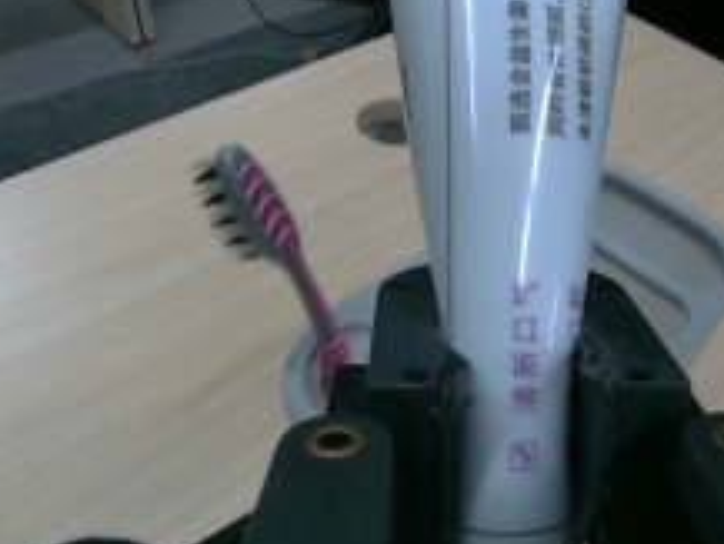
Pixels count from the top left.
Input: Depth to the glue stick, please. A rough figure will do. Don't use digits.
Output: No glue stick visible
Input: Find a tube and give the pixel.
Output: 515,175
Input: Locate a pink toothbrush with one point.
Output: 268,231
